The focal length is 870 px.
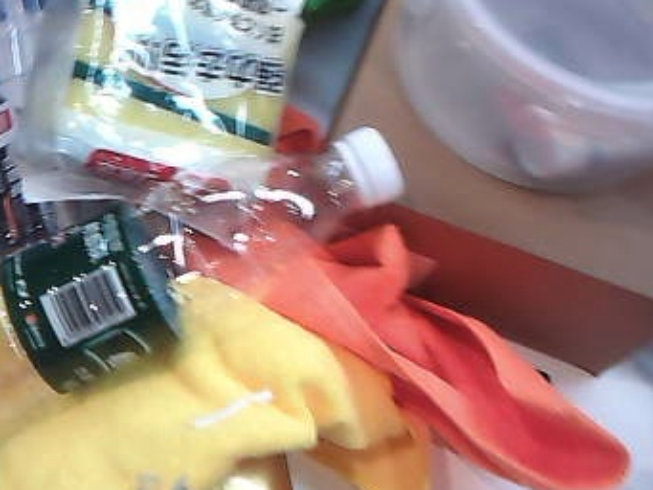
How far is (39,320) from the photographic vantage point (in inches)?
13.08

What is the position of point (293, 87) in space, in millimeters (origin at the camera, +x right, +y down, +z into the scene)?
(-19, -93, 509)

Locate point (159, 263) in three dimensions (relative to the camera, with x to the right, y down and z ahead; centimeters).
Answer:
(-7.1, 0.8, 36.7)

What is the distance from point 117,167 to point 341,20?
225 millimetres

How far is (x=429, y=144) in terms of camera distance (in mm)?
402

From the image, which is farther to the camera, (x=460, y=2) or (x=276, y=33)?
(x=276, y=33)

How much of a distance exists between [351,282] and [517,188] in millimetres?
86

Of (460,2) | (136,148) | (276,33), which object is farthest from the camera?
(276,33)

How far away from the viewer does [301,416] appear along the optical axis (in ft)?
1.180

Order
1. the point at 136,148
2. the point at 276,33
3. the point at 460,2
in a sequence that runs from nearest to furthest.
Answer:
the point at 460,2
the point at 136,148
the point at 276,33

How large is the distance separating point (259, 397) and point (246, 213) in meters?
0.077

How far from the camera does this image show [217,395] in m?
0.359

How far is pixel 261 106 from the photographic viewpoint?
1.310 feet

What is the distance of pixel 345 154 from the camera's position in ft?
1.176

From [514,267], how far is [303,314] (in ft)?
0.325

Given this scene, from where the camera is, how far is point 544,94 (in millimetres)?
333

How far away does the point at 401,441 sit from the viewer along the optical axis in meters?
0.407

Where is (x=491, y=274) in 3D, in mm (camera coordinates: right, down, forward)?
(75, 13, 415)

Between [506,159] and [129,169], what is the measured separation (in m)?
0.165

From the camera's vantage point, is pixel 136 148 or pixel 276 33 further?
pixel 276 33

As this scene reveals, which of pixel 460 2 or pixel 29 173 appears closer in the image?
pixel 460 2

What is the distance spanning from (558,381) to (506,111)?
164mm

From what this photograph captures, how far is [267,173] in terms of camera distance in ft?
1.195
